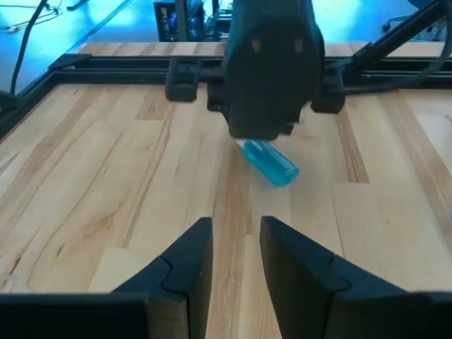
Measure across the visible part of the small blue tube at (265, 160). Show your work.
Real size ≈ 3.0 cm
Edges: (258, 168), (276, 150)
Size in the image = √((276 − 258)² + (168 − 150)²) = 25 px
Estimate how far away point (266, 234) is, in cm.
9.6
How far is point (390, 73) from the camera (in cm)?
47.4
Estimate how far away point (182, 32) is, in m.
1.671
